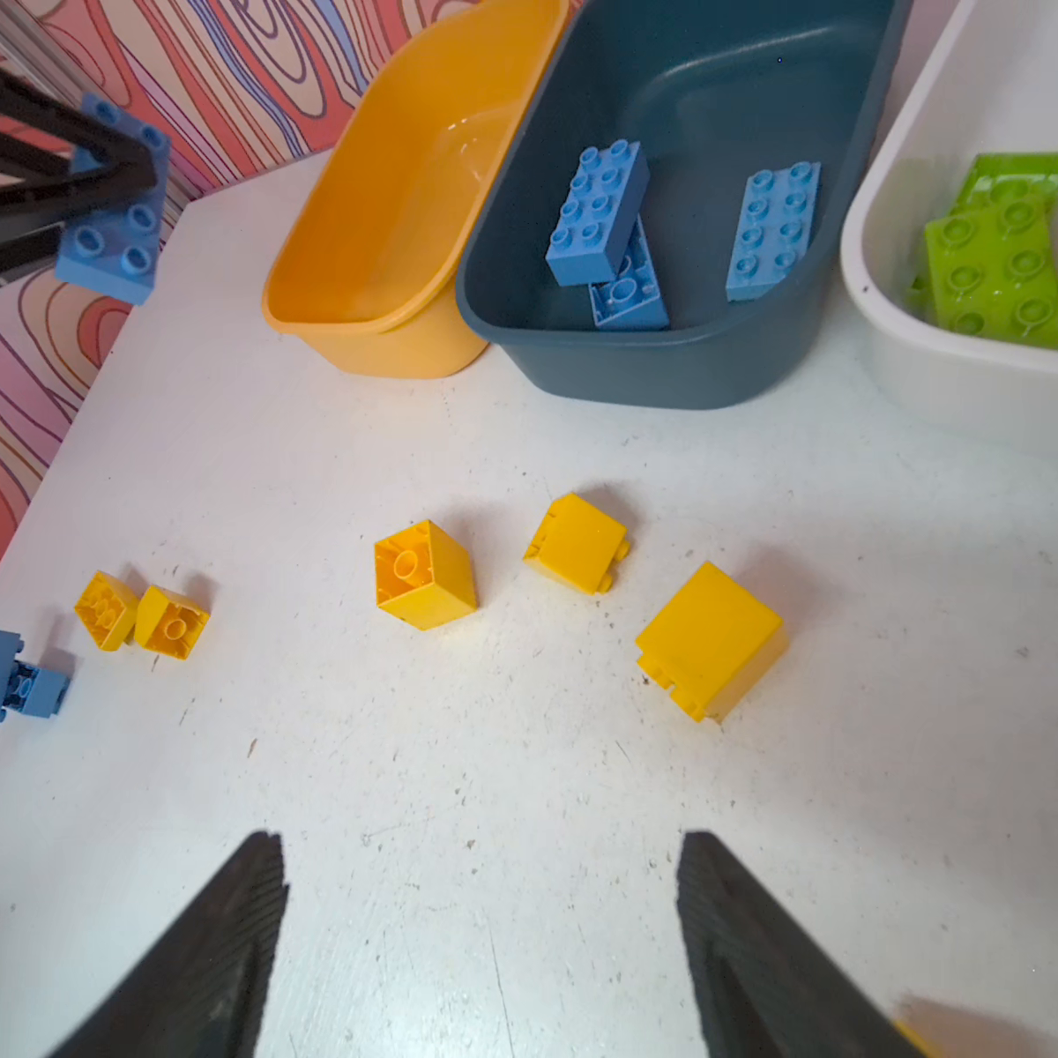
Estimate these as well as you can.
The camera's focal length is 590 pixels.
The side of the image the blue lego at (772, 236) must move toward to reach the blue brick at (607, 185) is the left.
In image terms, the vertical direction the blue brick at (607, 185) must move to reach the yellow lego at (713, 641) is down.
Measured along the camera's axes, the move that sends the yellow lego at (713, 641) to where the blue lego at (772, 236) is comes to 57 millimeters to the right, 162 millimeters up and 73 millimeters forward.
